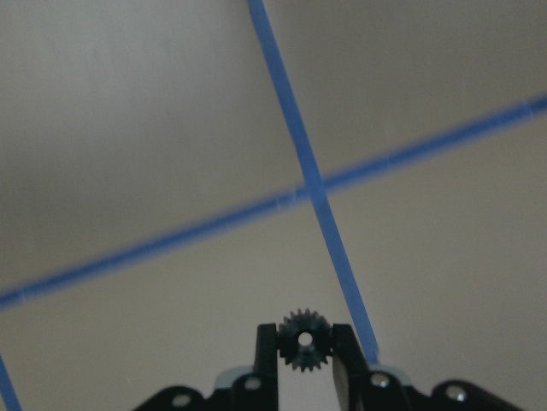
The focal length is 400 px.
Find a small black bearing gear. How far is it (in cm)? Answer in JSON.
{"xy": [304, 355], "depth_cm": 14.9}
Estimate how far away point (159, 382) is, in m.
0.266
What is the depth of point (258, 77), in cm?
25.2
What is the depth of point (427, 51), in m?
0.245
